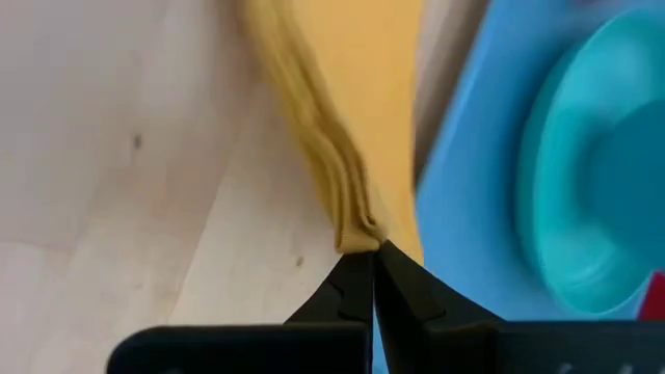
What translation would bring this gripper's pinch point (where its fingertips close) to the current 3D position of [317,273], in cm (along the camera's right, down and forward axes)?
(-2.0, 3.0, 8.8)

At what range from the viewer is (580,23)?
279mm

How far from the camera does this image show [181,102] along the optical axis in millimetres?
151

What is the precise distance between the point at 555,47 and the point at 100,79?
311 millimetres

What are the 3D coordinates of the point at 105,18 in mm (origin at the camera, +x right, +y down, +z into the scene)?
(-92, -69, 133)

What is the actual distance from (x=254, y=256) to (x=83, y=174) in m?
0.084

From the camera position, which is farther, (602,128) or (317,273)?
(602,128)

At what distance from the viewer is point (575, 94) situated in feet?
0.876

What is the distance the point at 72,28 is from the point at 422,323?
16.1 cm

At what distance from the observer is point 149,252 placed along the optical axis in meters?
0.154

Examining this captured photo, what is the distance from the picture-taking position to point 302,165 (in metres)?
0.183

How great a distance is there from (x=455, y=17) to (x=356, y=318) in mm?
219

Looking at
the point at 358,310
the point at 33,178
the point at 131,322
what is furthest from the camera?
the point at 131,322

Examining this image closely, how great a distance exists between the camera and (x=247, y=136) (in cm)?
16.7

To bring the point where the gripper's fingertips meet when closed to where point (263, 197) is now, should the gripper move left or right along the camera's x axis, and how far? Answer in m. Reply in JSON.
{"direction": "left", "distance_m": 0.047}

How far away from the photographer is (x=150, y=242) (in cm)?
15.3

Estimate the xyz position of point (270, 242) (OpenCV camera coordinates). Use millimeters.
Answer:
(-35, 28, 181)

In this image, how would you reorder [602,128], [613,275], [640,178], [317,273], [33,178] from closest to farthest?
[33,178] → [317,273] → [640,178] → [602,128] → [613,275]

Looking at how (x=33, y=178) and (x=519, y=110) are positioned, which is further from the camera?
(x=519, y=110)

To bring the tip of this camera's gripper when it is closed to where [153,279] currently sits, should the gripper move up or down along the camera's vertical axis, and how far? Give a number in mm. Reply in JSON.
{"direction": "down", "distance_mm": 23}

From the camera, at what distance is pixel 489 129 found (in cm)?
24.5

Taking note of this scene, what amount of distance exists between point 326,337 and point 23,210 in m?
0.154

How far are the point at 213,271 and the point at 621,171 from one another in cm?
30.1

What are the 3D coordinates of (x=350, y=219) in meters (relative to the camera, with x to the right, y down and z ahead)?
(0.005, 0.009, 0.103)

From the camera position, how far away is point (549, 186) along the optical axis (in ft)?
0.878

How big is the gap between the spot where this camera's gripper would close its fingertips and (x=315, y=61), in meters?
0.067
